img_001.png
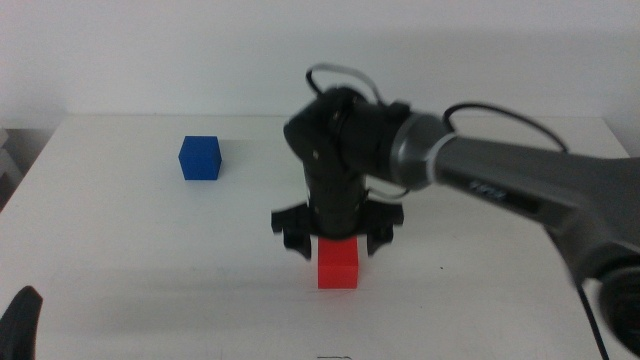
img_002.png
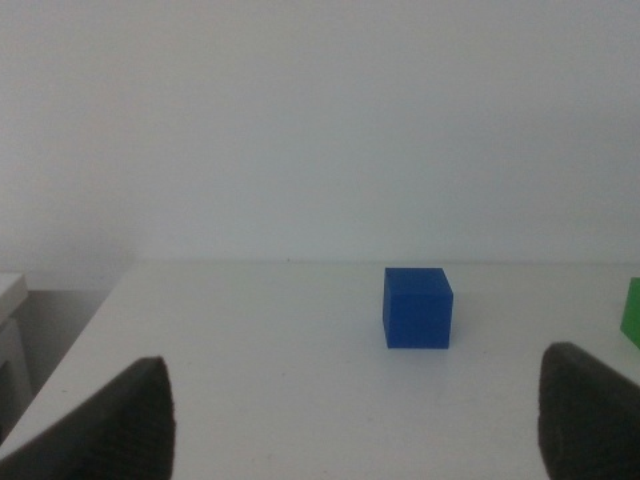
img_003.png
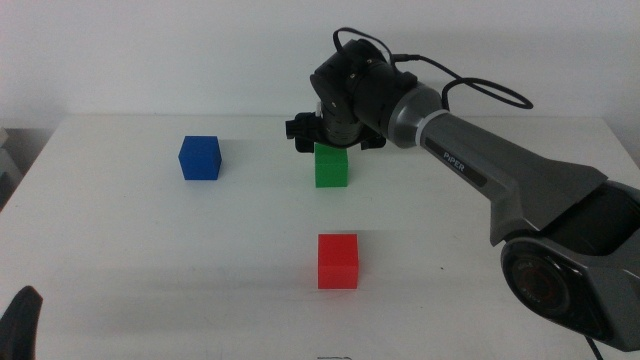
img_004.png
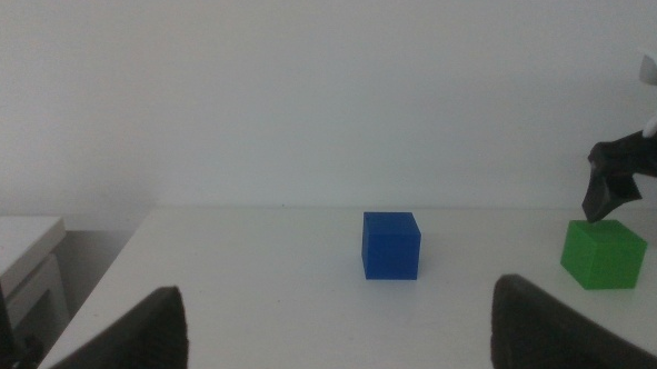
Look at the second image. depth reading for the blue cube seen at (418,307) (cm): 48
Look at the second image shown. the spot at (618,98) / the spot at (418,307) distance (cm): 31
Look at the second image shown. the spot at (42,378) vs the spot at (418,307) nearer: spot at (418,307)
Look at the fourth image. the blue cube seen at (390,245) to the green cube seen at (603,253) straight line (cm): 20
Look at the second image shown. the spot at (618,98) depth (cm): 58
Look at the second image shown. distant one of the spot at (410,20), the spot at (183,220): spot at (183,220)
